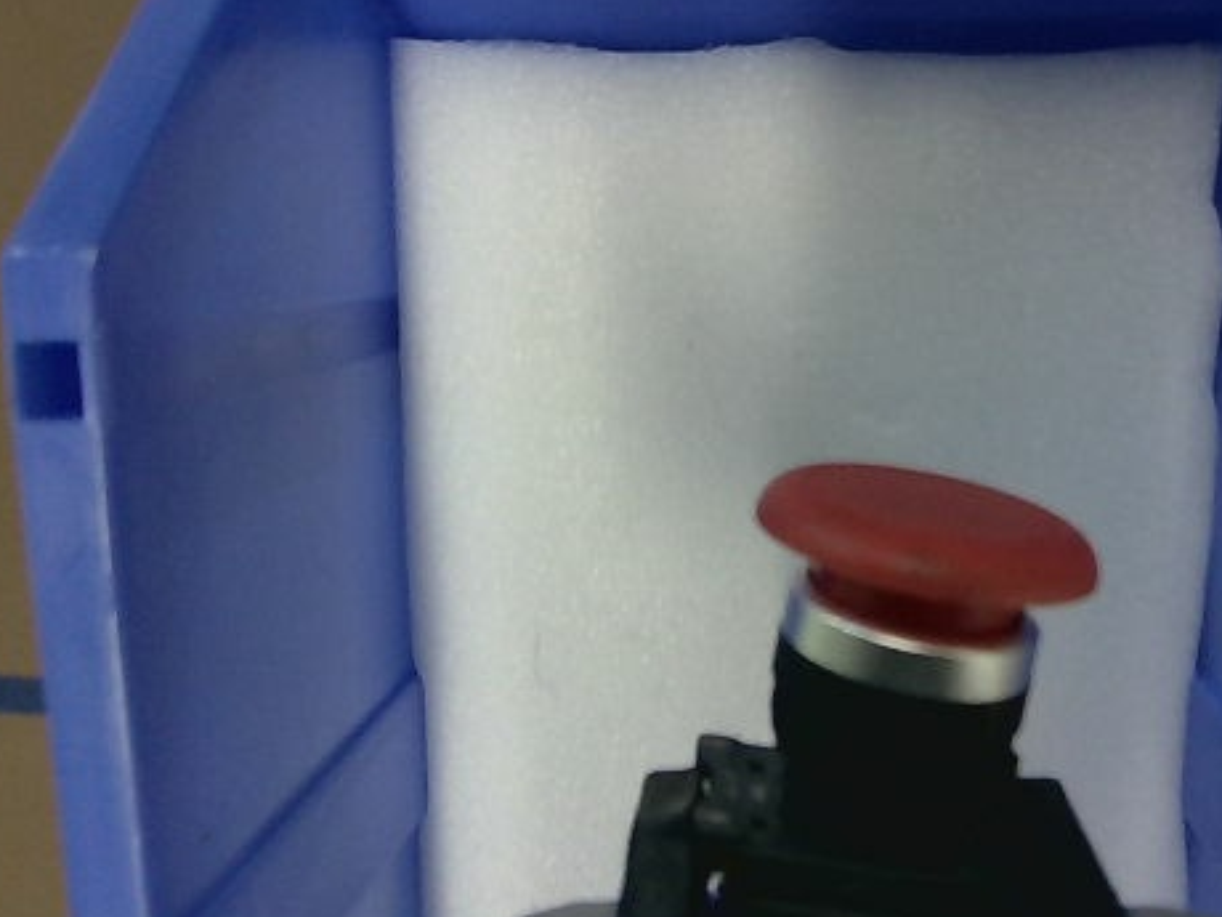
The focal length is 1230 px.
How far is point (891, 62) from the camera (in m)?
0.253
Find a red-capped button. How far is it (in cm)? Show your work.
Position in the image: (931, 556)
Edge pixels: (759, 513), (1084, 595)
Span in pixels = sqrt((1084 - 759)^2 + (595 - 513)^2) = 335 px
Actual span ≈ 4.2 cm
Depth = focal length * actual span / span in pixels = 1230 * 4.2 / 335 = 15.4 cm
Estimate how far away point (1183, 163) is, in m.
0.253
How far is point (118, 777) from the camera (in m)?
0.163
